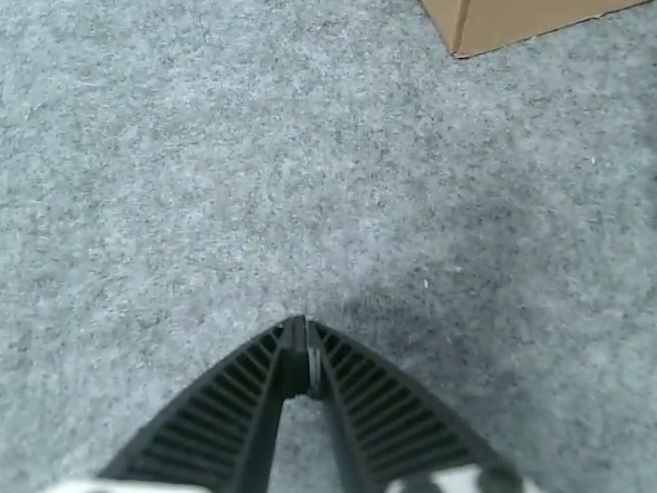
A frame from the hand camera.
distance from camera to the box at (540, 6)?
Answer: Around 19.9 centimeters.
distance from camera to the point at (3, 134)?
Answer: Around 21.0 centimeters.
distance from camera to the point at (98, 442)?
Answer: Around 16.0 centimeters.
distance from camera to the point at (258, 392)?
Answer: Around 10.3 centimeters.
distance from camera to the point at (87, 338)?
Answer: Around 17.4 centimeters.
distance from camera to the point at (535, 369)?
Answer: Around 16.1 centimeters.
